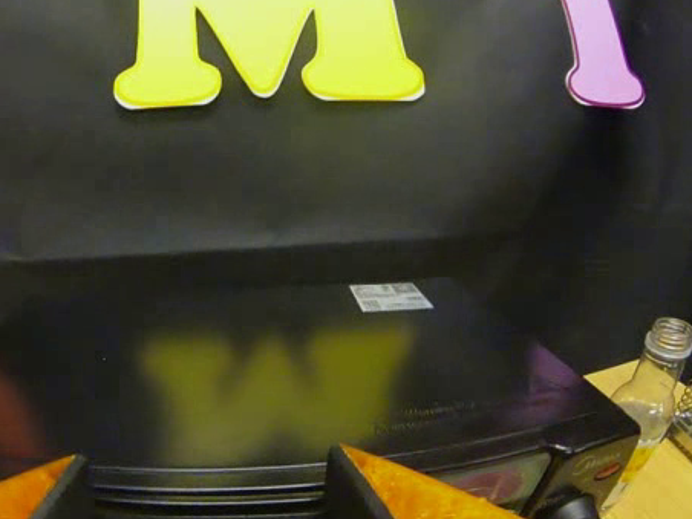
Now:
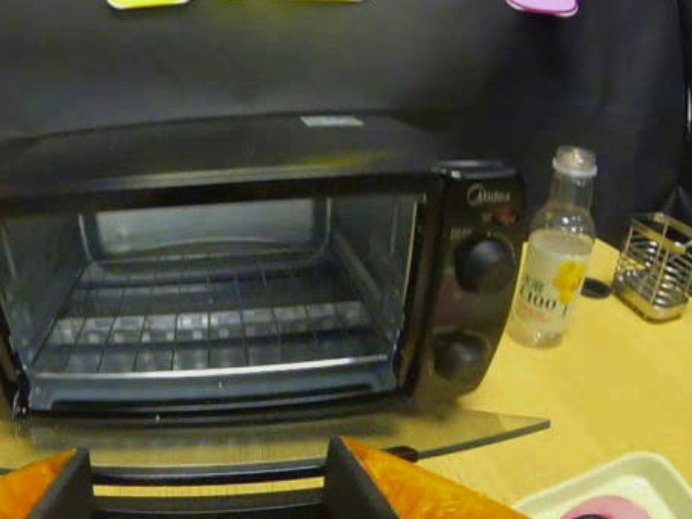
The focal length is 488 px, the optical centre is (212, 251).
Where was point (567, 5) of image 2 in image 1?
[634, 95]
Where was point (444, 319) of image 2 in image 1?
out of view
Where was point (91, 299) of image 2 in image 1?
hidden
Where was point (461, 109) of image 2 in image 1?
[519, 227]
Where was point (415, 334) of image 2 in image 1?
out of view
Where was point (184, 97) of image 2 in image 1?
[204, 220]
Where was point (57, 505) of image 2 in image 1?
on the gripper
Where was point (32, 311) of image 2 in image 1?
out of view
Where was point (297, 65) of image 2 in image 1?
[338, 182]
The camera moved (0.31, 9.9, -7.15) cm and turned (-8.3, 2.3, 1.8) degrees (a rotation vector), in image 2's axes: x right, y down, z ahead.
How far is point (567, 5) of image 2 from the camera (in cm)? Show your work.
Same point in image 1: (634, 95)
Lens distortion: too large to triangulate
Depth ~ 49.7 cm
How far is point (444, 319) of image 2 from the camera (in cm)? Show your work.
Same point in image 1: out of view, so can't triangulate
Depth ~ 24.7 cm
